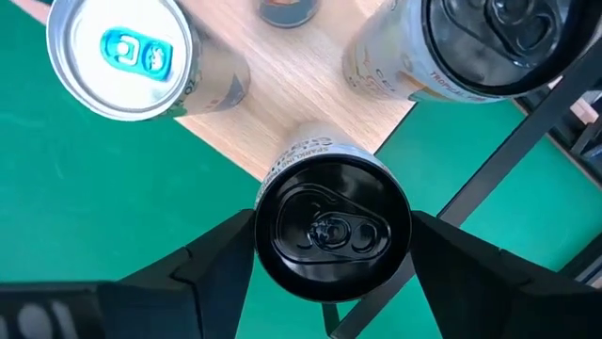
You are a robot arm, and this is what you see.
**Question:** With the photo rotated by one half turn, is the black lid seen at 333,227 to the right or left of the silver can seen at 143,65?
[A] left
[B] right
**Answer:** [A]

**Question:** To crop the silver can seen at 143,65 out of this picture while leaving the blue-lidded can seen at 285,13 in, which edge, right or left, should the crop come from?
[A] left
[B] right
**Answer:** [A]

